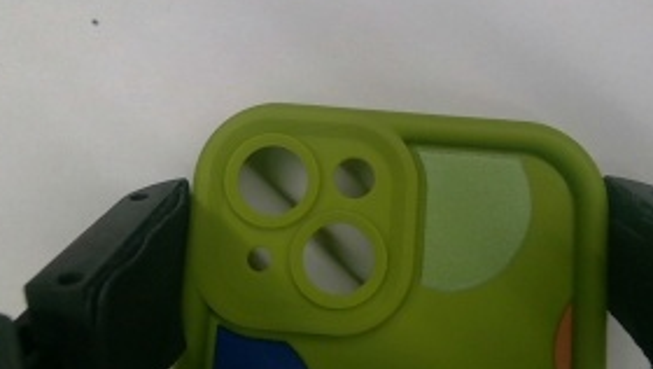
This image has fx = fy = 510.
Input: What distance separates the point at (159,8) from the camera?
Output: Somewhere near 11.5 centimetres.
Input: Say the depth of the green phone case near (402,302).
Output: The green phone case near (402,302) sits about 8.1 centimetres away.
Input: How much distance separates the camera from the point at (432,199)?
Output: 8.2 centimetres.
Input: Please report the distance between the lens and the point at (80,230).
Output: Approximately 10.8 centimetres.
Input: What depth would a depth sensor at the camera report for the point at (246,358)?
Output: Roughly 8.2 centimetres from the viewpoint.
